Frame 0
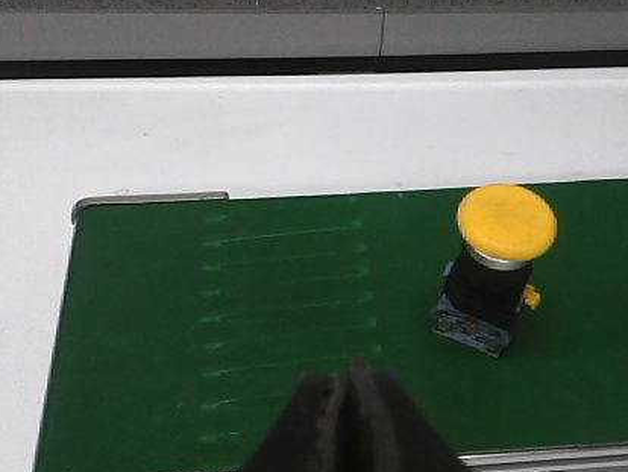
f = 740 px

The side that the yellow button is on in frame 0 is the right.
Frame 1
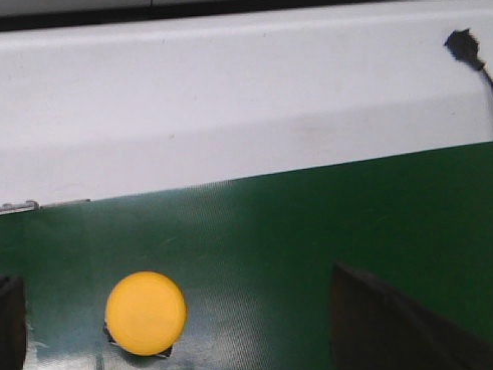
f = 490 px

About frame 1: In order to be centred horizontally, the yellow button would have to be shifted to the right.
